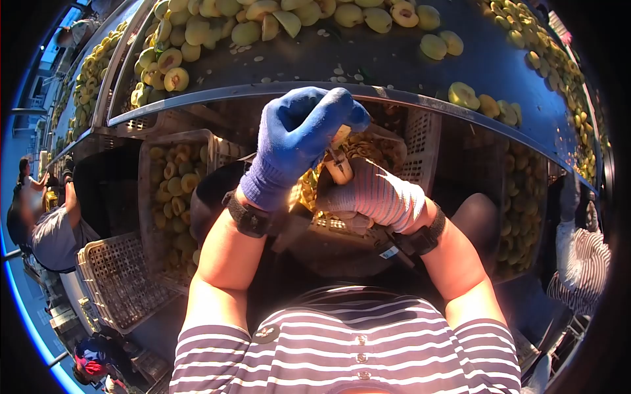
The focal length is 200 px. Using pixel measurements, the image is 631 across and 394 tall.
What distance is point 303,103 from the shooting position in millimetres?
160

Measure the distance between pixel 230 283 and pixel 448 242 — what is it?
0.294m

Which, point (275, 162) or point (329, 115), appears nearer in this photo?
point (329, 115)

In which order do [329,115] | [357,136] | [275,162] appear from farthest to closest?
[357,136], [275,162], [329,115]

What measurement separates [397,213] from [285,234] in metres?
0.138

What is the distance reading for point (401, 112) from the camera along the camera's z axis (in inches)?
25.25

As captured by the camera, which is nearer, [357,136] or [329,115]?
[329,115]

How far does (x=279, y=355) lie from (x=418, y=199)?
0.756ft

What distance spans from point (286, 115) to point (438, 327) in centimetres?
28.3

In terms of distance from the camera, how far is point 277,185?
20.6 cm

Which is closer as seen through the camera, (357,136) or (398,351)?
(398,351)

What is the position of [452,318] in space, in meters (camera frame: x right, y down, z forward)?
(0.207, 0.172, 0.196)

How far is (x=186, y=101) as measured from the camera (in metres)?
0.296

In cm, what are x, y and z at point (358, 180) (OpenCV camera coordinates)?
(5.5, -2.0, 21.6)

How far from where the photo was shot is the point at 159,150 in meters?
0.569

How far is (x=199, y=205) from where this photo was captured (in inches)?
11.01

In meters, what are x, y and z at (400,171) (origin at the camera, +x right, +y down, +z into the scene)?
(0.312, -0.092, 0.635)

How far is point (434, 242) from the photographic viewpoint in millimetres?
218

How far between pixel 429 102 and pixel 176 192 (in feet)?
2.302

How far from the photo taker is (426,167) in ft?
1.461

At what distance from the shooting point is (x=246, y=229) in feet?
0.722

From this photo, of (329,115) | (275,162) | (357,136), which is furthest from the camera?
(357,136)

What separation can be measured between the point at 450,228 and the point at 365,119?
0.593ft
